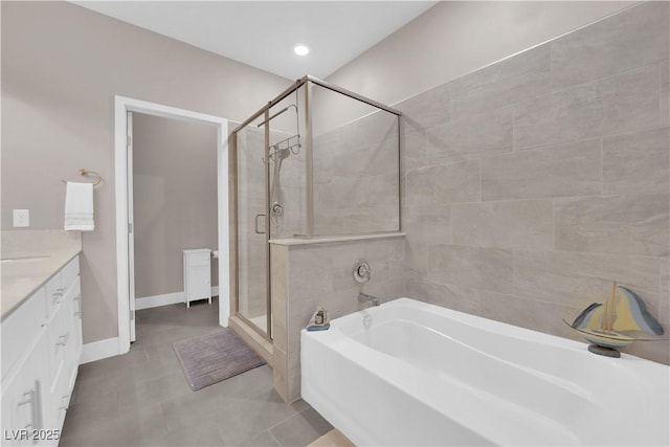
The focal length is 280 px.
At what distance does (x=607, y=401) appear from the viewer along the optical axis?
1246 mm

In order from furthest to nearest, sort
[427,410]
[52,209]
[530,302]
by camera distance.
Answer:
[52,209], [530,302], [427,410]

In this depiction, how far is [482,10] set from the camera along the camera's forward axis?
6.44 ft

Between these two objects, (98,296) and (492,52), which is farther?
(98,296)

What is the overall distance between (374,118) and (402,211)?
0.94 metres

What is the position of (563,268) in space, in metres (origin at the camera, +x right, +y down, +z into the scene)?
(1.32, 0.26, 1.61)

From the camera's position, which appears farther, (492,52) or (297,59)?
(297,59)

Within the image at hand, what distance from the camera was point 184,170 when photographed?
3.86m

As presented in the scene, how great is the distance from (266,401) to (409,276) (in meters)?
1.44

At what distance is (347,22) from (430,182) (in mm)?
1629

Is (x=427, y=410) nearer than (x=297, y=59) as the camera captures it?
Yes

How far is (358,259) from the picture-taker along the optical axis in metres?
2.11

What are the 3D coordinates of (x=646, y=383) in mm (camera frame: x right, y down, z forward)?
(1308, 673, 1169)

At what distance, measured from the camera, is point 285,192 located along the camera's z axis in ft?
8.23

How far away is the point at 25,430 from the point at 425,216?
2354mm

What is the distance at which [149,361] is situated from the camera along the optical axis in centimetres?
229

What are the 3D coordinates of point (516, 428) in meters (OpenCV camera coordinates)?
(0.59, 0.66, 0.90)

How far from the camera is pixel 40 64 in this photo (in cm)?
211

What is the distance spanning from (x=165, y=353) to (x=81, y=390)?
1.94ft

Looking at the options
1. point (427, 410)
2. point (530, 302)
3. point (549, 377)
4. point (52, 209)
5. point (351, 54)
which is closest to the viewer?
point (427, 410)

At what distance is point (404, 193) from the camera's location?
2455 mm

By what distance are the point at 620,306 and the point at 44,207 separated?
12.3ft

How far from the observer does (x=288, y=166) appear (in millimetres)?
2463
